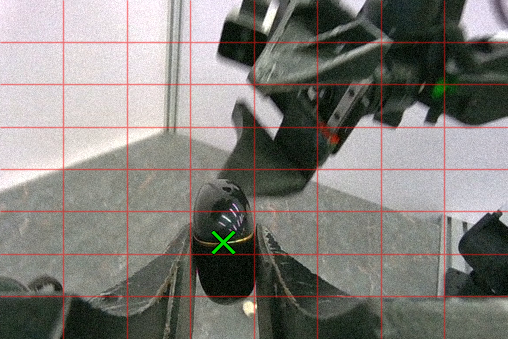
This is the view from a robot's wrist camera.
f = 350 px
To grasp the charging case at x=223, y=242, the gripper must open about 23 mm.
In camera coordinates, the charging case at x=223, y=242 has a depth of 121 mm.
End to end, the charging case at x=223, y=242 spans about 48 mm.
